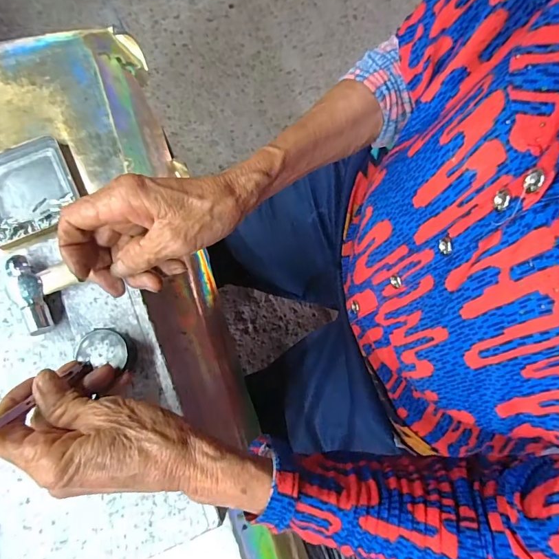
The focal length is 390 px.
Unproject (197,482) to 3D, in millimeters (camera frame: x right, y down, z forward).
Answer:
(-45, 113, 214)

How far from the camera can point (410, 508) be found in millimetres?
230

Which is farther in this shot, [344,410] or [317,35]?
[317,35]

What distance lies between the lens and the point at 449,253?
0.246m

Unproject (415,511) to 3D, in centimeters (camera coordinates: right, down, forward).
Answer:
(8.0, 13.7, 22.9)

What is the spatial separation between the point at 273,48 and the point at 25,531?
1.173 meters

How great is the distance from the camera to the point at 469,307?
23.3 centimetres

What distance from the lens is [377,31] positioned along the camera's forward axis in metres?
1.114

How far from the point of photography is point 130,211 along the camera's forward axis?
234 mm

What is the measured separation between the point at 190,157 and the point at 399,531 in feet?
3.188

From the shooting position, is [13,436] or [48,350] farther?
[48,350]

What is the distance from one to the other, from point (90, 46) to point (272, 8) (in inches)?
34.44

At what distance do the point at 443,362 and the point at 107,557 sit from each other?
26.4 centimetres

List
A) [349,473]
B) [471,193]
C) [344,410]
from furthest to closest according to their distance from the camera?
[344,410] → [349,473] → [471,193]

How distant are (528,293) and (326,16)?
1.201 m

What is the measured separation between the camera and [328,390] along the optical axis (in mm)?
423

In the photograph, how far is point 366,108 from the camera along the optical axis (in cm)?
31.2

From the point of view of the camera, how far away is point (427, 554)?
0.223m

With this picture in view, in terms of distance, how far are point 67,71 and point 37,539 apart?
0.454 metres

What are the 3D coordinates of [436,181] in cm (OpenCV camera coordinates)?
(10.0, -6.2, 25.2)

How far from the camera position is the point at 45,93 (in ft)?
1.425

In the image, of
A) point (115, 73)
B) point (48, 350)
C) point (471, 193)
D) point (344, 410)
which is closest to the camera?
point (471, 193)
